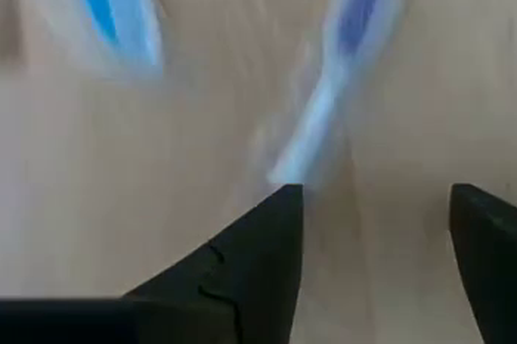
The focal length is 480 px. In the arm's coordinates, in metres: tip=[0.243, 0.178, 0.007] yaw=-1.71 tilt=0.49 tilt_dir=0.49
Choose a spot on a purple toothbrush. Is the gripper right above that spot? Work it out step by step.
Purple toothbrush: at (331, 74)
Where the gripper would land: (383, 197)
Error right in the picture: about -0.012 m
Error up in the picture: about 0.031 m
Picture right, in the arm's axes = (cos(yaw), sin(yaw)) = (cos(-1.71), sin(-1.71)) = (-0.139, -0.990)
Picture up, in the arm's axes = (-sin(yaw), cos(yaw)) = (0.990, -0.139)
Move = error right * picture right + error up * picture up = -0.012 * (-0.139, -0.990) + 0.031 * (0.990, -0.139) = (0.032, 0.008) m
New position = tip + move = (0.243, 0.178) + (0.032, 0.008) = (0.275, 0.186) m
Distance to move = sqrt(0.032^2 + 0.008^2) = 0.033 m
Lined up (within 0.02 m)? 0.033 >= 0.02, so no
